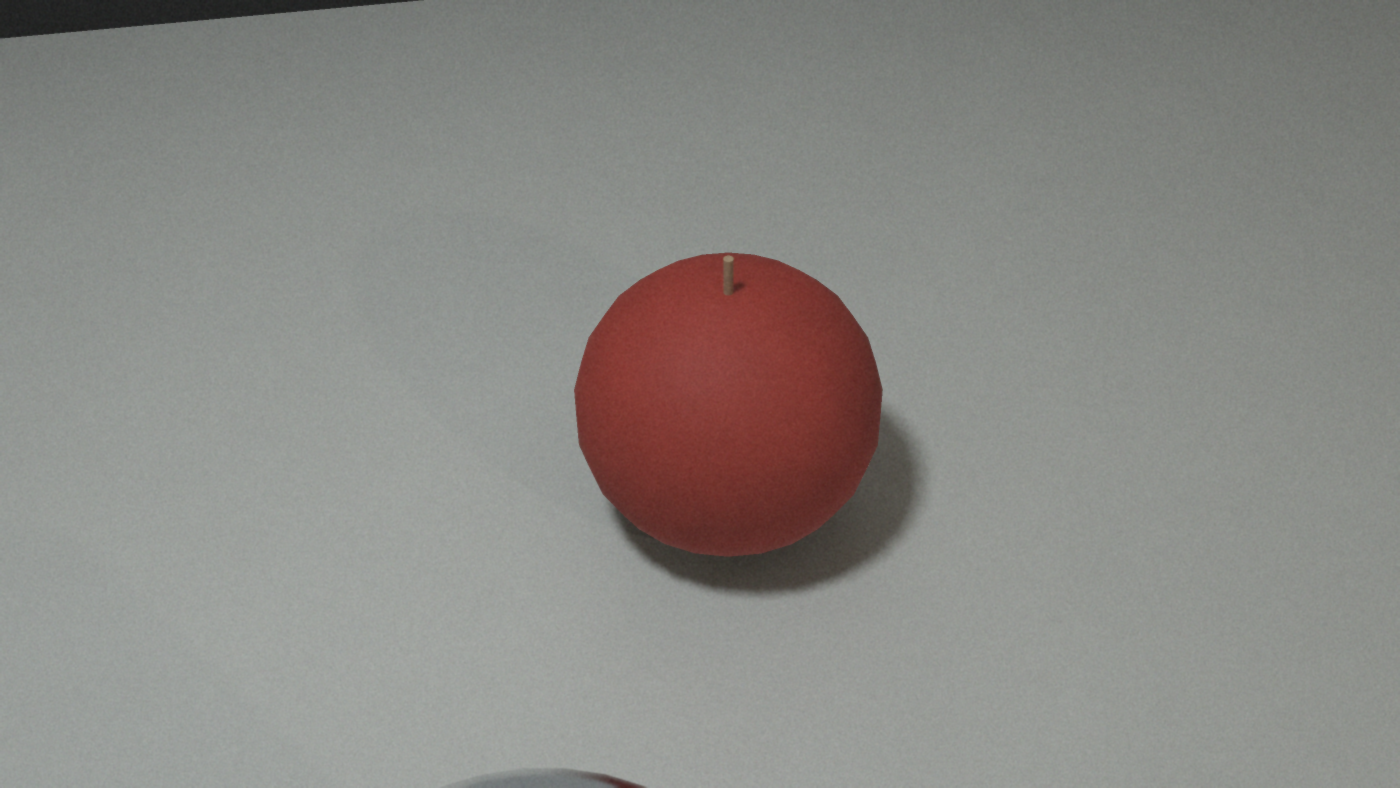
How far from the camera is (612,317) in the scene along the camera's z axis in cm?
39.9

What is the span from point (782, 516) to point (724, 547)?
0.059 feet

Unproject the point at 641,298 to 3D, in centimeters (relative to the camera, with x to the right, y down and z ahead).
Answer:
(-1.4, -2.4, 39.5)

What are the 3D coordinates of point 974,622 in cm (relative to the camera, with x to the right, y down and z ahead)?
(7.0, 5.8, 40.5)

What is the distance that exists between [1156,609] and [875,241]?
170mm

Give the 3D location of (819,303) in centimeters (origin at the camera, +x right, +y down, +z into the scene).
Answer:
(3.0, -2.2, 39.4)

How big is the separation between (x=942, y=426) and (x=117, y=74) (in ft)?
1.168

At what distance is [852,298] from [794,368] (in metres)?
0.131

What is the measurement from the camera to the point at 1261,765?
37.2 cm

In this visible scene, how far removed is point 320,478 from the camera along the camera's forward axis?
44.6 centimetres

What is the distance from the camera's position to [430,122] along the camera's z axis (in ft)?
1.916

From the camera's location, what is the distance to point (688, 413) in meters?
0.375

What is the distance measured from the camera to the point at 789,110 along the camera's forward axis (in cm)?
58.8

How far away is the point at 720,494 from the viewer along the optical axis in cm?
38.0

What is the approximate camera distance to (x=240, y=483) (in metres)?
0.445

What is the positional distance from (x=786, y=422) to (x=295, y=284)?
20.7 cm

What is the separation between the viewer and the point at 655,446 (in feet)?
1.243

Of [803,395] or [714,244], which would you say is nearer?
[803,395]

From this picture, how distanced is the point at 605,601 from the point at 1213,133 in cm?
30.3

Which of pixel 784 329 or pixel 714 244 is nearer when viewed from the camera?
pixel 784 329
